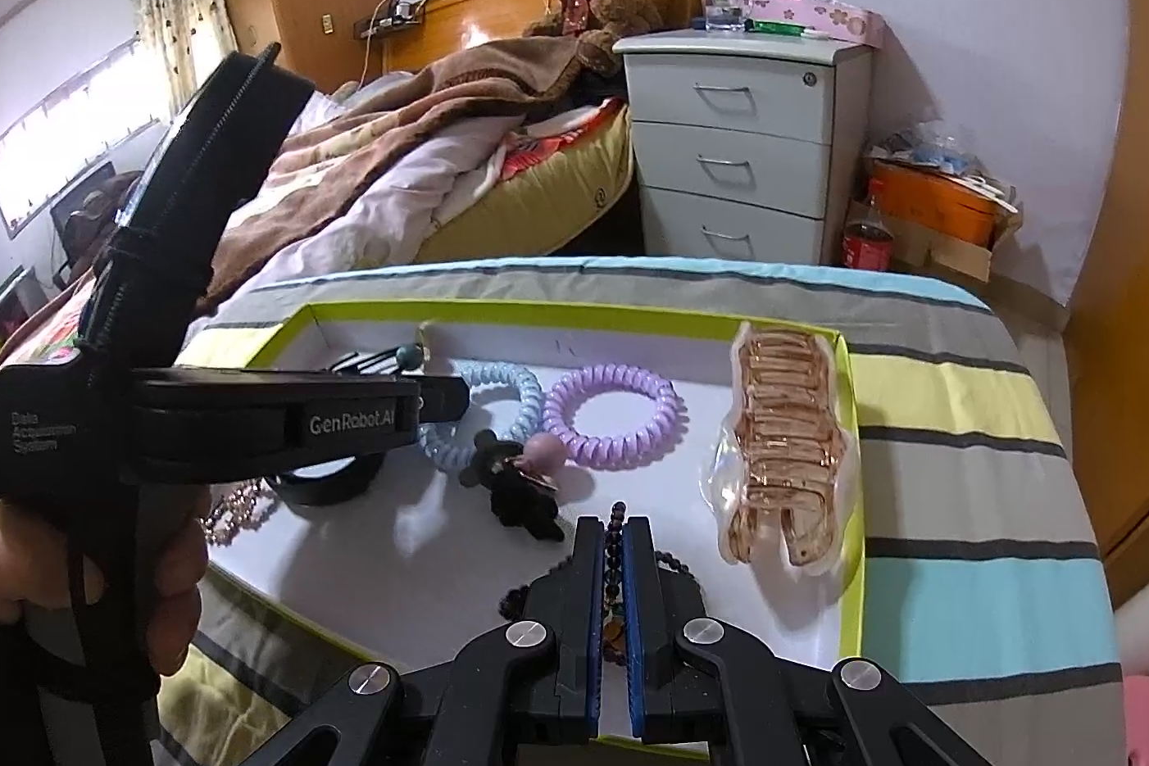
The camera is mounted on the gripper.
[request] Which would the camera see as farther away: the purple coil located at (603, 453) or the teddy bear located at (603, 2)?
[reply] the teddy bear
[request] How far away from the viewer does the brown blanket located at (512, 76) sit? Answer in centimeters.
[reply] 85.1 centimeters
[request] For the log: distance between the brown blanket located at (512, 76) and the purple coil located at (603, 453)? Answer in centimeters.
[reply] 97.6 centimeters
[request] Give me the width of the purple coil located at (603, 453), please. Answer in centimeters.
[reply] 5.3 centimeters
